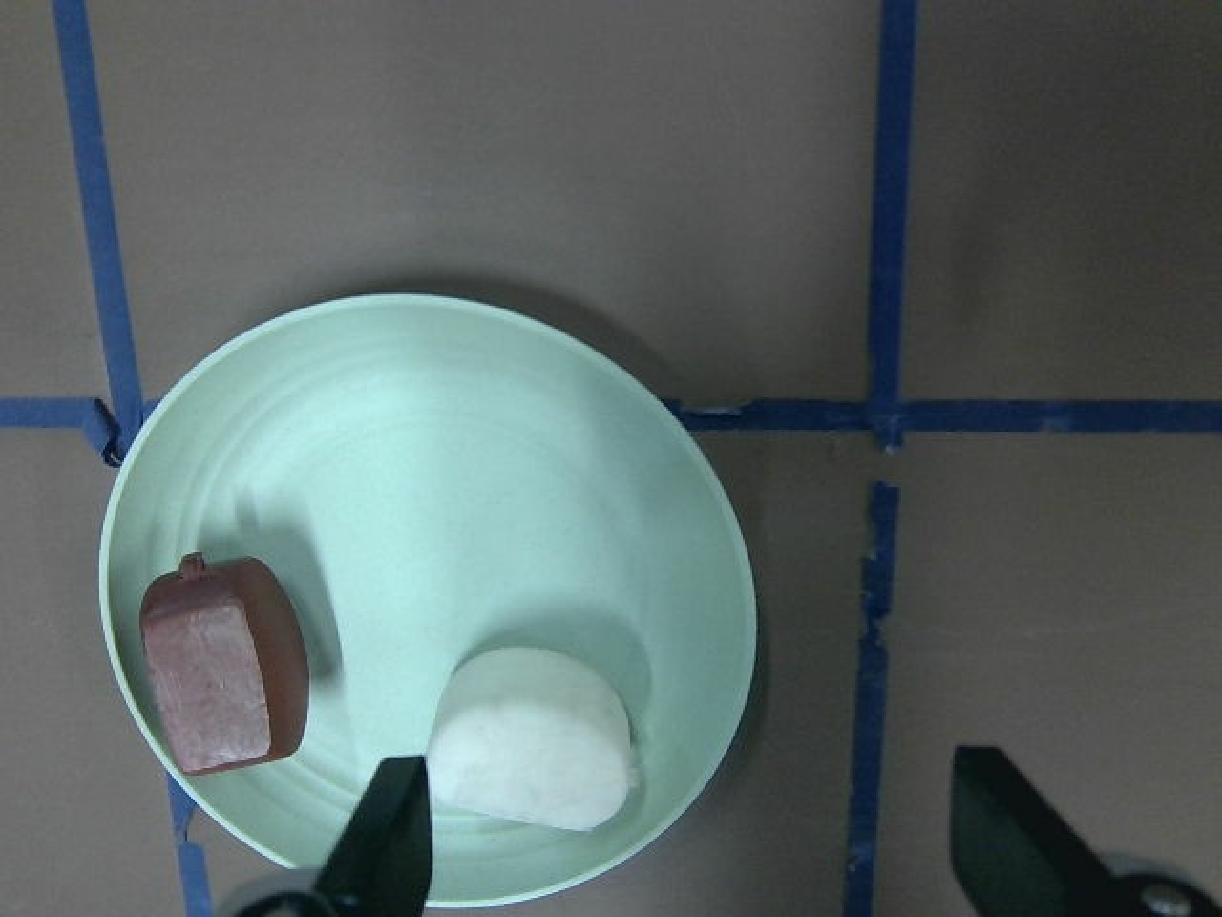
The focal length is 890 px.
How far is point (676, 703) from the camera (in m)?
0.278
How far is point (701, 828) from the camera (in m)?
0.305
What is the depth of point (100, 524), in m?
0.290
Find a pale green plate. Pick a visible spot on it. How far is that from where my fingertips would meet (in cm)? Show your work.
Where the fingertips would meet: at (684, 779), depth ≈ 16.0 cm
Pale green plate: at (455, 486), depth ≈ 27.7 cm
Forward = object depth − fingertip depth = 27.7 − 16.0 = 11.7 cm
Right of the fingertips ≈ -6.3 cm
Down from the fingertips ≈ -5.0 cm
Distance = √(forward² + right² + down²) = √(11.7² + (-6.3)² + (-5.0)²) = 14.2 cm
